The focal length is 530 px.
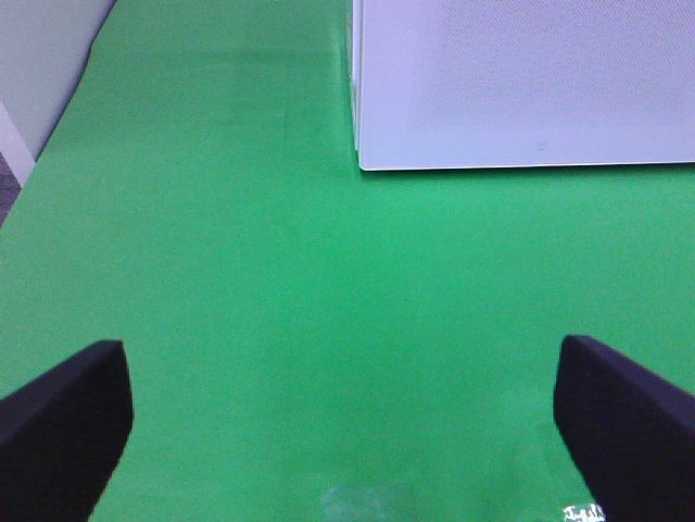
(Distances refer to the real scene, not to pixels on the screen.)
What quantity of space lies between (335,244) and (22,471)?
0.389m

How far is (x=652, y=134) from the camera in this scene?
1.652 feet

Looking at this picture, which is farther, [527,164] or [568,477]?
[527,164]

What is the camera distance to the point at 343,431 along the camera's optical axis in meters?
0.356

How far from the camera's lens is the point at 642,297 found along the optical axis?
422mm

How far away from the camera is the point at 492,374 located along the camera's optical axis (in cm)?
38.1

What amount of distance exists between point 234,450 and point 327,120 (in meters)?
0.365

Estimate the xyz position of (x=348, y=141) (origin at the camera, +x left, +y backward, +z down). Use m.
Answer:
(-0.003, -0.566, -0.101)

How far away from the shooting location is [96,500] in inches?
4.18

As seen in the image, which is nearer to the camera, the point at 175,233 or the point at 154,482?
the point at 154,482

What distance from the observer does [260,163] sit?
1.791 ft

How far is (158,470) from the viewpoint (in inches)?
13.52

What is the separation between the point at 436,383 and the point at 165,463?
18.6cm

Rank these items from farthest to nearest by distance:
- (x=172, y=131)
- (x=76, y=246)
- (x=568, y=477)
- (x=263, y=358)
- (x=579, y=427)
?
(x=172, y=131), (x=76, y=246), (x=263, y=358), (x=568, y=477), (x=579, y=427)

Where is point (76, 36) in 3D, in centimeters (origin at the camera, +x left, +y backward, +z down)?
(35.6, -71.6, -26.5)

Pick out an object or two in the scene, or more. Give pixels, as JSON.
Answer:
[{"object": "microwave", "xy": [521, 88]}]

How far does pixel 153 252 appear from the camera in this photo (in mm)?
468

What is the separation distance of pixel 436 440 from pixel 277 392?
112mm
